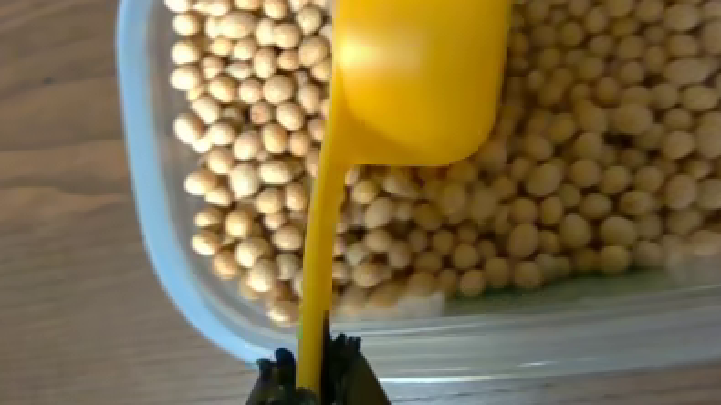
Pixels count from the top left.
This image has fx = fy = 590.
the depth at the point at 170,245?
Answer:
The depth is 13.1 cm.
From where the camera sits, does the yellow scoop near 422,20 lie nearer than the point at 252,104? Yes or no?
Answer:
Yes.
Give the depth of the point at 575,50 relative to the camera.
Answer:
About 14.2 cm.
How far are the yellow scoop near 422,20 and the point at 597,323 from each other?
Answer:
Roughly 6.6 cm in a straight line.
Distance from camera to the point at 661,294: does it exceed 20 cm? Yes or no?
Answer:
No.
